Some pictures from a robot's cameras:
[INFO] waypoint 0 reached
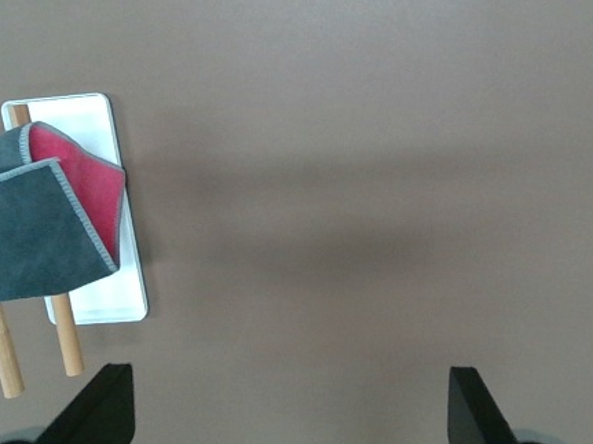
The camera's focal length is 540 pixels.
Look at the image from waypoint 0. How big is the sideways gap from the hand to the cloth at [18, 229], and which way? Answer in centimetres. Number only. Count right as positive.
-23.6
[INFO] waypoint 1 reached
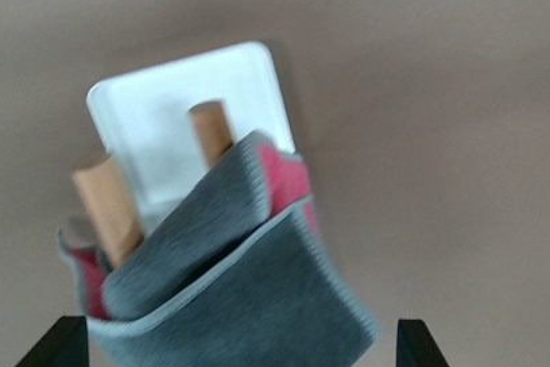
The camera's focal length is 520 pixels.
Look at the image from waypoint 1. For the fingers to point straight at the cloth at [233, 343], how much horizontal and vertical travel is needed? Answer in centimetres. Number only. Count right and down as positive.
-0.8, 2.8
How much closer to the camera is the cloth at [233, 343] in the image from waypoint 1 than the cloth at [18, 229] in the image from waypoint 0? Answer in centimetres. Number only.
20.9
